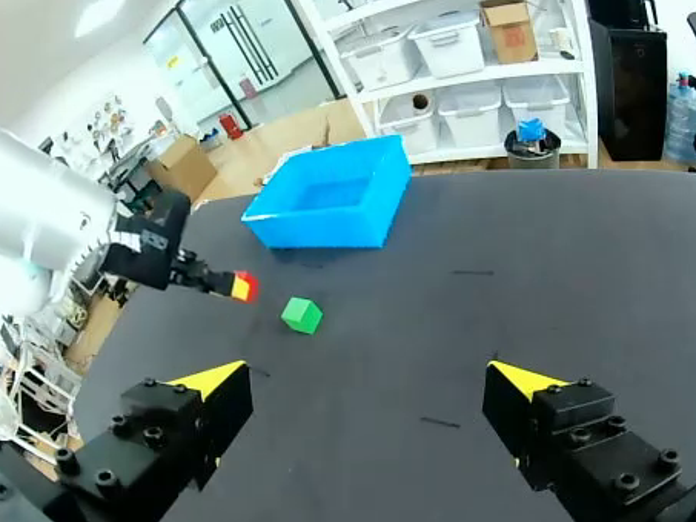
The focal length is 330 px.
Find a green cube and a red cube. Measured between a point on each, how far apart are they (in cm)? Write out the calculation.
Green cube: at (303, 312), depth ≈ 35.2 cm
Red cube: at (243, 286), depth ≈ 35.3 cm
Difference in the image plane ≈ 7.8 cm
Depth difference = 35.3 - 35.2 = 0.1 cm
Total distance = √(difference in the image plane² + depth difference²) = √(7.8² + 0.1²) = 7.8 cm
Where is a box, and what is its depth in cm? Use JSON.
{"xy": [329, 211], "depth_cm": 39.2}
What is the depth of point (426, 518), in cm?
19.1
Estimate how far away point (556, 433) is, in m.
0.06
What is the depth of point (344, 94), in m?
3.47
